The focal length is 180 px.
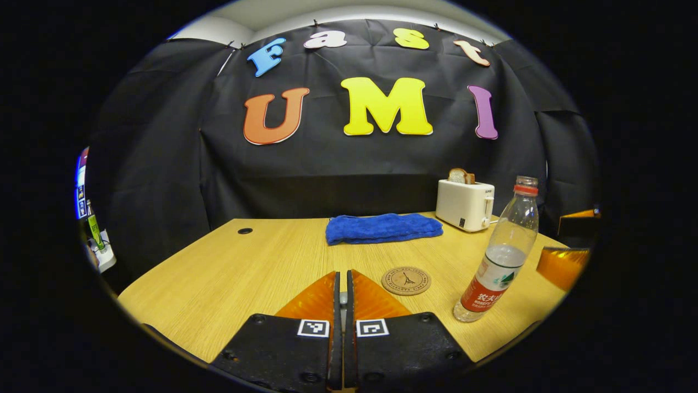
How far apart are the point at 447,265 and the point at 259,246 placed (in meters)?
0.459

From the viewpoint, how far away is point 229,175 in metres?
0.635

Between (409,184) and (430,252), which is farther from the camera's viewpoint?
(409,184)

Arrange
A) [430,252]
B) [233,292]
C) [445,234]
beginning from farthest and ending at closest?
[445,234] > [430,252] > [233,292]

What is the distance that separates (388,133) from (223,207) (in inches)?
31.26

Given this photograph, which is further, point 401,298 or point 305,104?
point 305,104

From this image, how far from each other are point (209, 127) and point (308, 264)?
822mm

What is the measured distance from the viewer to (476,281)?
137 mm

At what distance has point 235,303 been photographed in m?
0.188

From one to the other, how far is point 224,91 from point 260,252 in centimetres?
89.2

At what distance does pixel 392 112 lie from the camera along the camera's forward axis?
1.905 feet

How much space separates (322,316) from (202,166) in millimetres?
890

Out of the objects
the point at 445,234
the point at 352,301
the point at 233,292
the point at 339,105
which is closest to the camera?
the point at 352,301

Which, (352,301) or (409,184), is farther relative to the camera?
(409,184)

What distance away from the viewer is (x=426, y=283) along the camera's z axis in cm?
25.4

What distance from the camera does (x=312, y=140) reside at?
0.616 m

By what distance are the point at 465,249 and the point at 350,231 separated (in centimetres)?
31.1

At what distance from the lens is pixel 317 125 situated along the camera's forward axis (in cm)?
61.0

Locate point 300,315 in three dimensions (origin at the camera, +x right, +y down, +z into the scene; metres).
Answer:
(-0.027, 0.075, 0.075)

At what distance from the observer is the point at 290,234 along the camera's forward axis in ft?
1.652

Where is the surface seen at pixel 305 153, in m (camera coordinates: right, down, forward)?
(-0.162, -0.183, 0.622)

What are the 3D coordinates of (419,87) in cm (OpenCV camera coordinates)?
(28.6, -50.1, 54.3)

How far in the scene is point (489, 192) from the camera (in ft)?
1.348
